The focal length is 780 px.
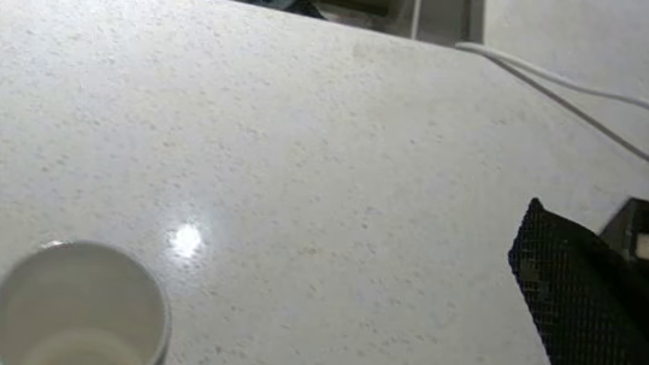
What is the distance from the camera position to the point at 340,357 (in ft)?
1.582

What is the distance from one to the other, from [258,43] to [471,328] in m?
0.294

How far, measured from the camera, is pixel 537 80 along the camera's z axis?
697 millimetres

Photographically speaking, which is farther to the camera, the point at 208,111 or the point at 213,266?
the point at 208,111

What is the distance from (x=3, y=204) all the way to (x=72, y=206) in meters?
0.048

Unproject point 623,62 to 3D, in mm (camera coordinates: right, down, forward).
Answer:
(248, -100, 736)

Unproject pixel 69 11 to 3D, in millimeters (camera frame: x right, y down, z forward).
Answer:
(-217, -146, 644)

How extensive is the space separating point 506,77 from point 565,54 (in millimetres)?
70

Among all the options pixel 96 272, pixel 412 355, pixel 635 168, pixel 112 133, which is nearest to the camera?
pixel 96 272

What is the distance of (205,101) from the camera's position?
60.6cm

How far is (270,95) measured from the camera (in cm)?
62.3

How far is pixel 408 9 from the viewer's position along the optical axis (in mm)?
1608

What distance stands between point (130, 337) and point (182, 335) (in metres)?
0.058

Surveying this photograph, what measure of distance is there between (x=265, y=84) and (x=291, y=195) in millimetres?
115

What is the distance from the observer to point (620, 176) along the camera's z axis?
2.088 feet

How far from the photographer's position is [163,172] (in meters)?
0.550

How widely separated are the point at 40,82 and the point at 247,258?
224 mm

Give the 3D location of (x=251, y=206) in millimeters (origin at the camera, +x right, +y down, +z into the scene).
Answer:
(-53, 17, 546)

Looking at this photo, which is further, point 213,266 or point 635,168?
point 635,168

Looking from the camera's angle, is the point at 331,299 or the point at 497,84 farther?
the point at 497,84

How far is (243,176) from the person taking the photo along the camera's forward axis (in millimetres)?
563

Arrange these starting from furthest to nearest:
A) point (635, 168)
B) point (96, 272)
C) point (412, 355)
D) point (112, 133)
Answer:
point (635, 168), point (112, 133), point (412, 355), point (96, 272)

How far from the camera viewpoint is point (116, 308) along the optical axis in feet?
1.328
